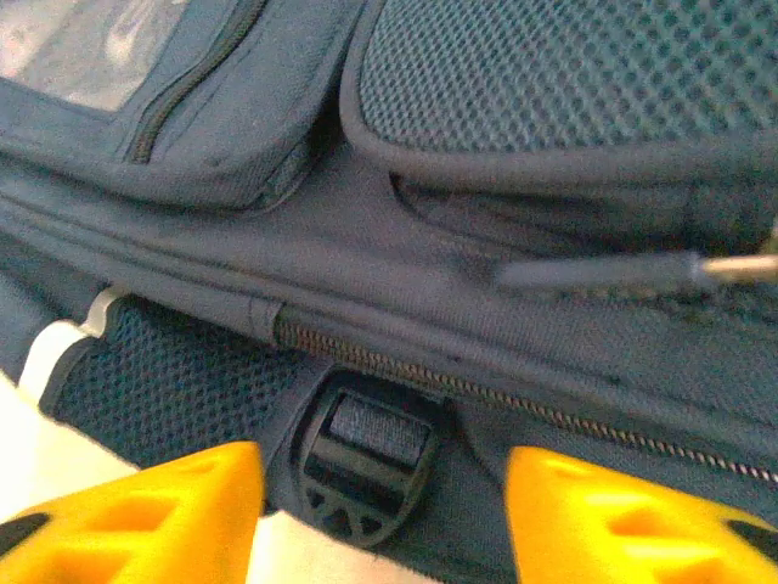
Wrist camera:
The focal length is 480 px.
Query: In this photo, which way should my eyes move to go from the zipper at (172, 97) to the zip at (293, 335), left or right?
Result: right
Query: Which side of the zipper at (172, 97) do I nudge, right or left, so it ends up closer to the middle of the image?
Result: left
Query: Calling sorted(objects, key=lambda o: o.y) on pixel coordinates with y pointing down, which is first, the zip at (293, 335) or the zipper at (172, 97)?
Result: the zipper
